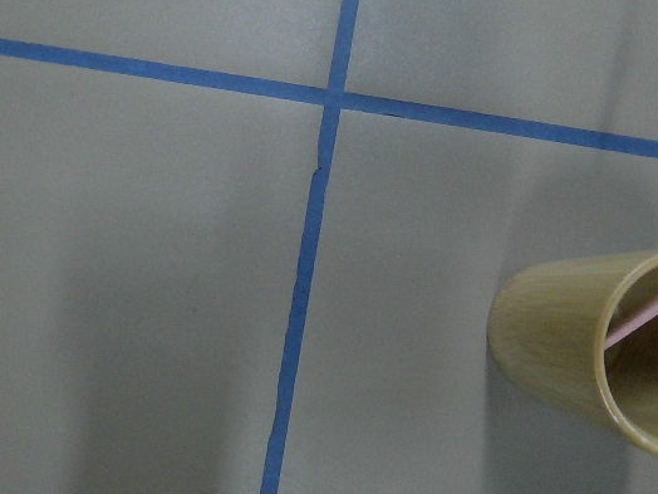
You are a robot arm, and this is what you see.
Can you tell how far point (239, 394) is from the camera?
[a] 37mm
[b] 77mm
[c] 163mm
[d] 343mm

[d] 343mm

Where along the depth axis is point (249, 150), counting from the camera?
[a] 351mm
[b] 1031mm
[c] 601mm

[a] 351mm

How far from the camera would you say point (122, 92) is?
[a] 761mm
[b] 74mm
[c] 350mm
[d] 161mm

[c] 350mm

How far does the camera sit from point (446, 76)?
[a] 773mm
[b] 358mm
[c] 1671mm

[b] 358mm

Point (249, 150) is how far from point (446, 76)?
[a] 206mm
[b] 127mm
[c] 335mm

[b] 127mm

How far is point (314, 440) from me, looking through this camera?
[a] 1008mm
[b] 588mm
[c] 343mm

[c] 343mm

